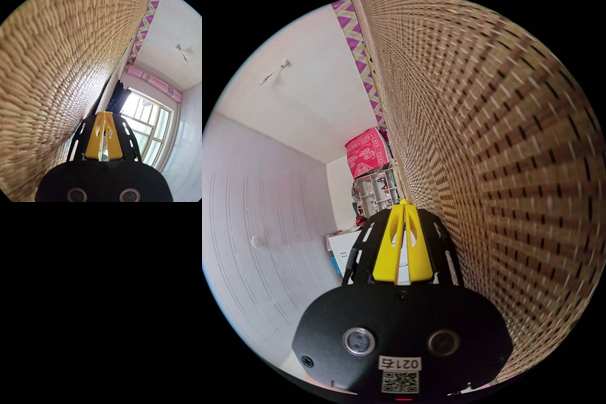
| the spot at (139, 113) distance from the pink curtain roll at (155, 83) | 1.5 meters |
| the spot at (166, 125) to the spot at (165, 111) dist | 0.7 meters |
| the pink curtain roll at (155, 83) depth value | 2.7 meters |
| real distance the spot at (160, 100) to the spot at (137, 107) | 1.2 meters |
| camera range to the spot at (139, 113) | 2.9 meters |
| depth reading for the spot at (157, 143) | 2.4 meters |
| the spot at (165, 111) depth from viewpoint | 2.8 meters |
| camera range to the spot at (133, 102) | 3.0 meters |
